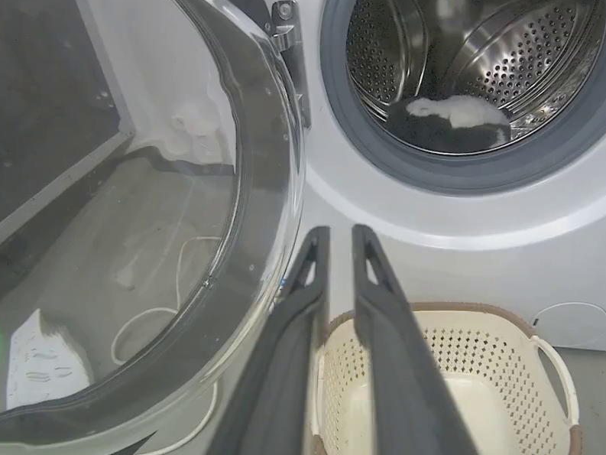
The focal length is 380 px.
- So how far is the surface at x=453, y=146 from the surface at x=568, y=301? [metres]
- 0.289m.
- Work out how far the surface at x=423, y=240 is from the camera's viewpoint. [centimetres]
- 51.9cm.
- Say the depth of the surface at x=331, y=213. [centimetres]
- 52.3cm.
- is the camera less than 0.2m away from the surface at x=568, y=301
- No.
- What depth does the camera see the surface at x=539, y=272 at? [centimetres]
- 49.3cm.
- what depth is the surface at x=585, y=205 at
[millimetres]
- 428mm.
